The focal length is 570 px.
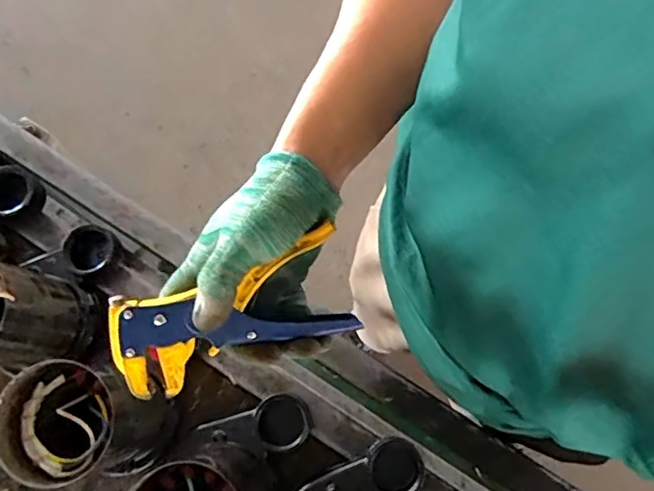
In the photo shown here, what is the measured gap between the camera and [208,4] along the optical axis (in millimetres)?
1638

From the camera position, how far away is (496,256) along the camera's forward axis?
341 millimetres

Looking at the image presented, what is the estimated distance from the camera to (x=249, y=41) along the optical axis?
5.297ft

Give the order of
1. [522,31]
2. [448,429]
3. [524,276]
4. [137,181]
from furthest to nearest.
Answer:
[137,181], [448,429], [524,276], [522,31]

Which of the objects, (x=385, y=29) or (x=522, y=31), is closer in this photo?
(x=522, y=31)

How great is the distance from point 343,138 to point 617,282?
212mm

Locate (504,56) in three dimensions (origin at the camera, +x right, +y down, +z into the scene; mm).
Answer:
(75, -80, 242)

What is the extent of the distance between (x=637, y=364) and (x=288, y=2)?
5.153 ft

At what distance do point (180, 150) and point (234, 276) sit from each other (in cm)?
118.9

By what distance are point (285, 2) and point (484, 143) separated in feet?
4.980

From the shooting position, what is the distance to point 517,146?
0.264 m

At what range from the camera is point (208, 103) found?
154.6 centimetres

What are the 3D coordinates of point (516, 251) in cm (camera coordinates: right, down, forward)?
(10.6, 0.3, 32.0)

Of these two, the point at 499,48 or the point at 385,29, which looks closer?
the point at 499,48

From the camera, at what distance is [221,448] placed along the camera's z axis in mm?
554

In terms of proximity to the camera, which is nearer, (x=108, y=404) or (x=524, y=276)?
(x=524, y=276)

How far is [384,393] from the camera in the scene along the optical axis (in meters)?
0.598

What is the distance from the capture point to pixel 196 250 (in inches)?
15.39

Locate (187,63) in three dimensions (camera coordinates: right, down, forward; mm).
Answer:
(-387, -507, 1588)

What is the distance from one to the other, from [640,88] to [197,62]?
1.540 meters

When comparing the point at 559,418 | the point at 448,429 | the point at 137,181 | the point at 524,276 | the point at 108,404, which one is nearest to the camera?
the point at 524,276

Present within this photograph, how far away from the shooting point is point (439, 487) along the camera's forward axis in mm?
568

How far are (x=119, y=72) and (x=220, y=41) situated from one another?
29.0 cm
